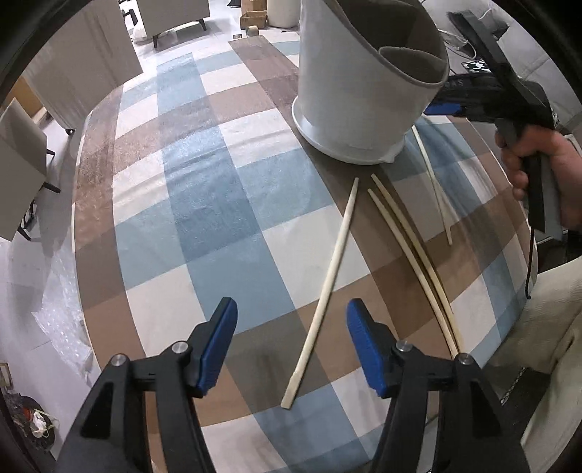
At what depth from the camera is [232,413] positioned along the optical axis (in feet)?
0.438

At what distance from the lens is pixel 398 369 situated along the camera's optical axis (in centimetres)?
6.8

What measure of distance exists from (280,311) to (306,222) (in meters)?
0.071

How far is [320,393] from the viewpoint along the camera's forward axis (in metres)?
0.144

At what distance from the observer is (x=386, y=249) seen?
0.178 meters

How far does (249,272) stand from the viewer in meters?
0.163

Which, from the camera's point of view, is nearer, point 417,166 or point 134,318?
point 134,318

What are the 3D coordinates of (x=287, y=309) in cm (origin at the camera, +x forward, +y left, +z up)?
(15.9, 0.2, -4.5)

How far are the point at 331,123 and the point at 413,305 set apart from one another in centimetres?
16.6

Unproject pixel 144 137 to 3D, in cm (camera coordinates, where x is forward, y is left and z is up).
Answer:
(18.9, 16.4, 12.4)

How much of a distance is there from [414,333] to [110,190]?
0.321m

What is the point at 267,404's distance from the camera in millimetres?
138

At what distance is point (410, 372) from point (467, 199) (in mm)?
247

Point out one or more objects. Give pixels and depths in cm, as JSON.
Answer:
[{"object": "checked tablecloth", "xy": [204, 203], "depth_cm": 17.4}, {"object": "white utensil holder", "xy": [359, 84], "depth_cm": 11.2}]

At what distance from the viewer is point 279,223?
0.176m

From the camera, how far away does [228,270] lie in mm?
163

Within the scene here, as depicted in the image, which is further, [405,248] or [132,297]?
[405,248]

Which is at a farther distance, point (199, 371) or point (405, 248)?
point (405, 248)
